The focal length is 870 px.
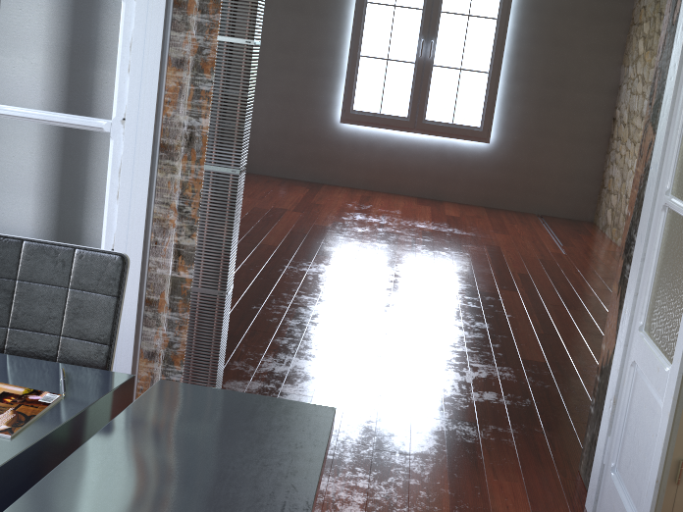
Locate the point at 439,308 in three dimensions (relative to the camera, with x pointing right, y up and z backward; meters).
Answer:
(0.60, -0.32, -5.37)

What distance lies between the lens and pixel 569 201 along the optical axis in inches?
361

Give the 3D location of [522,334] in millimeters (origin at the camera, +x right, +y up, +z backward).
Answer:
(1046, -453, -5068)

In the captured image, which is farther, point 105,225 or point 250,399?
point 105,225

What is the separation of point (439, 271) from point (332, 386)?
2475 mm

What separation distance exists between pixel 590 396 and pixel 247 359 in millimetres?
1659

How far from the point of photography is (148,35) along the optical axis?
2.64 meters

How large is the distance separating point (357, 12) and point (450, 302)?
4337 mm

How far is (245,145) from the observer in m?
2.71

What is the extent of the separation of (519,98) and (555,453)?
19.6 feet

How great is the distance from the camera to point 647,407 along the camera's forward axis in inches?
106

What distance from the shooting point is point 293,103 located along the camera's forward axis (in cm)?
919

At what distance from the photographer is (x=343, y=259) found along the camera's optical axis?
6.24 m

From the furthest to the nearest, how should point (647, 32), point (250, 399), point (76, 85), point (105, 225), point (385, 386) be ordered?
1. point (647, 32)
2. point (385, 386)
3. point (76, 85)
4. point (105, 225)
5. point (250, 399)

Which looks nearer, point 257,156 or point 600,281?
point 600,281

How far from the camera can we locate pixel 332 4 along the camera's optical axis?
8.91 metres

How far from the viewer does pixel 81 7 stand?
2997 millimetres

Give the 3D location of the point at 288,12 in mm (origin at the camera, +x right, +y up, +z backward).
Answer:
(-562, 2560, -8969)

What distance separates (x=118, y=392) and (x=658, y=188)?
1801mm

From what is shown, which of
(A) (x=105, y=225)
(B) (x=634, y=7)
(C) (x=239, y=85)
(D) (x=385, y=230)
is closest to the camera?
(C) (x=239, y=85)

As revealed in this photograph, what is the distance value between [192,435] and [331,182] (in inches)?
298

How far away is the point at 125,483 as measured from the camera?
1.67 metres

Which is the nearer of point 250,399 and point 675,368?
point 250,399
